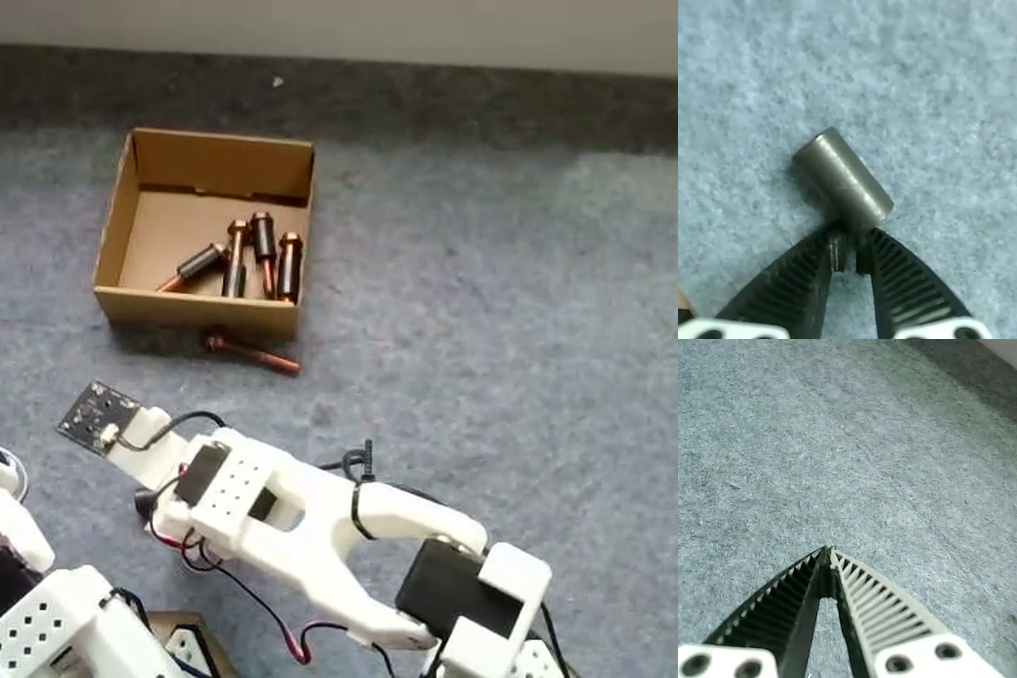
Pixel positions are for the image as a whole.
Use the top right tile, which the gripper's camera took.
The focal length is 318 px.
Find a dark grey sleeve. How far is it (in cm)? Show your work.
Position in the image: (842, 180)
Endpoints: (811, 141), (879, 223)
Span in the image = sqrt((879 - 811)^2 + (223 - 141)^2) = 107 px
True span ≈ 3.4 cm
Distance = focal length * true span / span in the image = 318 * 3.4 / 107 = 10.1 cm
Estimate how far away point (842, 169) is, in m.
0.102
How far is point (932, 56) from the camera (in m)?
0.107
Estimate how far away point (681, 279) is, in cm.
12.1
